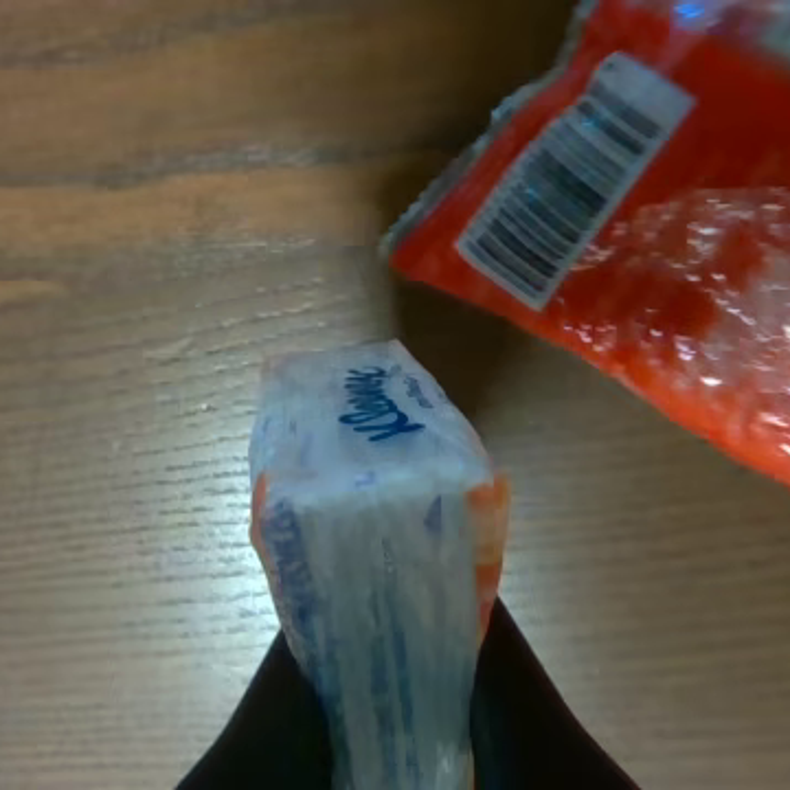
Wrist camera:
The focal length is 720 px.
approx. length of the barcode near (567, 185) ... 4.3 cm
